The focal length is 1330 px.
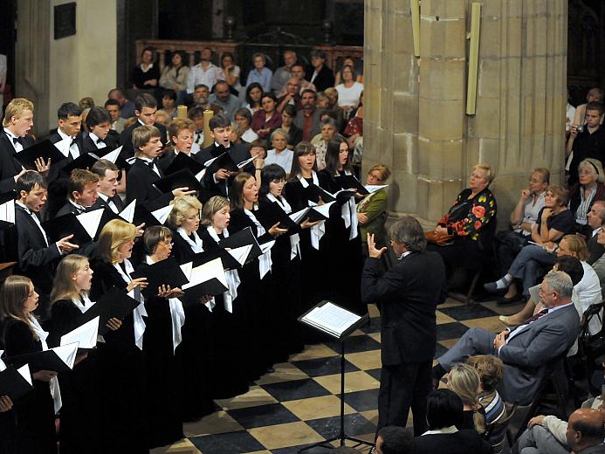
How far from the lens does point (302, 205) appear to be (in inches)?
406

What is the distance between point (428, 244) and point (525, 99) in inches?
59.5

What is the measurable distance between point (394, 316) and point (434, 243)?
3.43 metres

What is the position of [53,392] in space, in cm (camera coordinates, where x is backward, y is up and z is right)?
(-713, -89, -133)

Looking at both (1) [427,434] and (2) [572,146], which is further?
(2) [572,146]

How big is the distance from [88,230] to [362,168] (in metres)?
4.26

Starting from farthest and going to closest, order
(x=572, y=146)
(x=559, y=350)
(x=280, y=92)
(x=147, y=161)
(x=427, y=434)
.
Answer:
1. (x=280, y=92)
2. (x=572, y=146)
3. (x=147, y=161)
4. (x=559, y=350)
5. (x=427, y=434)

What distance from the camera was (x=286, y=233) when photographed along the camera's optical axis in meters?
9.89

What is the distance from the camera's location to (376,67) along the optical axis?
39.7 feet

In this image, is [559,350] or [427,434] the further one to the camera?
[559,350]

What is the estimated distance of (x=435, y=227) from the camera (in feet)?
38.2

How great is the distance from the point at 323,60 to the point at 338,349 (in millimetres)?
6831

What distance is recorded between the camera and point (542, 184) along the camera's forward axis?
11219 millimetres

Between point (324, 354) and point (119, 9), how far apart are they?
8678 mm

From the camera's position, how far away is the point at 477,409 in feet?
24.1

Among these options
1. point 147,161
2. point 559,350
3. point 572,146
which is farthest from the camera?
point 572,146

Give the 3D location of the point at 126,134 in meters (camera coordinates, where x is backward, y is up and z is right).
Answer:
(-11.89, 0.83, -1.57)

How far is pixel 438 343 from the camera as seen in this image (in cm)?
1037

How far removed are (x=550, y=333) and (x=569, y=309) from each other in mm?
195

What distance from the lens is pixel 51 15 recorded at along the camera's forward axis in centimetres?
1729

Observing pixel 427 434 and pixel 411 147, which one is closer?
pixel 427 434

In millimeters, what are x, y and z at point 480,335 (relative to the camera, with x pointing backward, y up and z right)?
(-8884, -724, 1186)

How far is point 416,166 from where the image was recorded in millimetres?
11774
